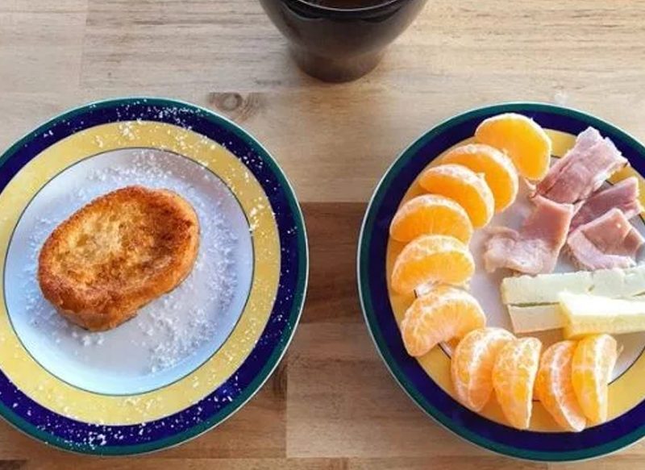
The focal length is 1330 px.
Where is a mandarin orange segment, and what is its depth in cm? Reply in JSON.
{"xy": [559, 386], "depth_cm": 72.5}
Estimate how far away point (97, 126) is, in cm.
80.1
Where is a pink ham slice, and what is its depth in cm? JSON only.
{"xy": [581, 168], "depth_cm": 78.4}
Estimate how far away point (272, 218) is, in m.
0.778
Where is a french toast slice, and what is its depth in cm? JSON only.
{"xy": [118, 255], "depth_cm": 76.7}
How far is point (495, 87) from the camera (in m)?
0.853
